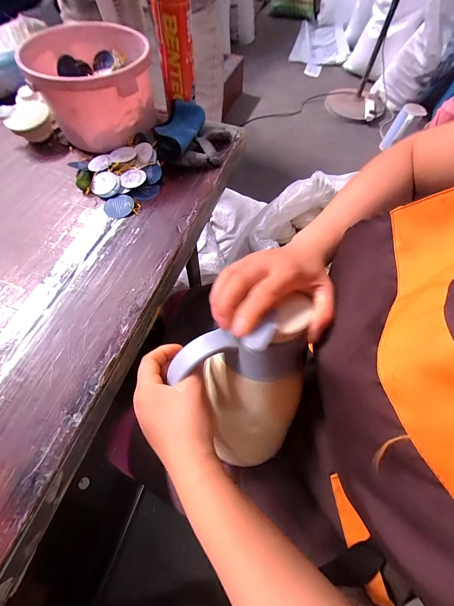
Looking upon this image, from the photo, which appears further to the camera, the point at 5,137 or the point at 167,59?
the point at 5,137

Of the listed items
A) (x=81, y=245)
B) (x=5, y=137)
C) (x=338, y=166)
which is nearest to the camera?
(x=81, y=245)

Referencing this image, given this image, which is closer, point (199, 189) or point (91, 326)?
point (91, 326)

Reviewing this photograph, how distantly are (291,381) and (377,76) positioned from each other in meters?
2.16

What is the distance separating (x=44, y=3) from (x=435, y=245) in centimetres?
217.5

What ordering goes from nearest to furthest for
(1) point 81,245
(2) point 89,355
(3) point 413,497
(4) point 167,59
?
1. (3) point 413,497
2. (2) point 89,355
3. (1) point 81,245
4. (4) point 167,59

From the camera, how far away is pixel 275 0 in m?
1.82

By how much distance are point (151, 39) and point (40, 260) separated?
851mm

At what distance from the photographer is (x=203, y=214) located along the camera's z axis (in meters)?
0.50

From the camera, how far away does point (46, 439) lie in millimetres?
295

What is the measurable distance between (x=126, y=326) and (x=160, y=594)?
97.8 cm

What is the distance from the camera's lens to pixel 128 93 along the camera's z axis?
0.44m

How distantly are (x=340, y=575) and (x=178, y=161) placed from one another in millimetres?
666

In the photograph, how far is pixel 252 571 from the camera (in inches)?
6.66

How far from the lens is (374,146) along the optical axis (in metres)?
1.57

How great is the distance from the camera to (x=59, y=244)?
42.0 centimetres

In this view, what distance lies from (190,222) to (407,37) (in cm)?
199.0

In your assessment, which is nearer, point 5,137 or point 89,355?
point 89,355

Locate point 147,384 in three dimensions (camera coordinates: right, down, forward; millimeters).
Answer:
(-75, 77, 239)

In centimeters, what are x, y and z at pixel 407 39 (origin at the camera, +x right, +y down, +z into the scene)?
(102.8, -150.0, 142.9)

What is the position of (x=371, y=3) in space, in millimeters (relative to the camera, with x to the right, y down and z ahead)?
(869, -1795, 1508)

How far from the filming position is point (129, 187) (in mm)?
471

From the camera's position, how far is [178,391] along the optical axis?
0.23m
